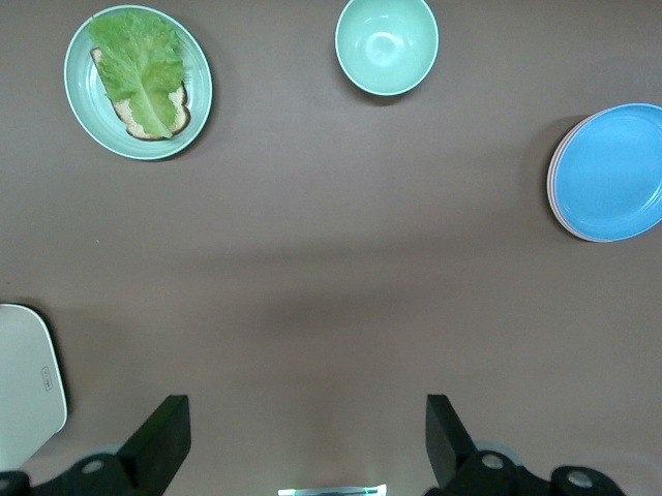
Relative to the camera, the spot at pixel (132, 184) sits at a depth of 60 centimeters.
Relative to the camera, the pink plate at (552, 196) sits at a depth of 60 centimeters.
Relative to the camera, the spot at pixel (116, 103) sits at a depth of 56 centimeters.
Relative to the camera, the spot at pixel (181, 18) sits at a depth of 55 centimeters.
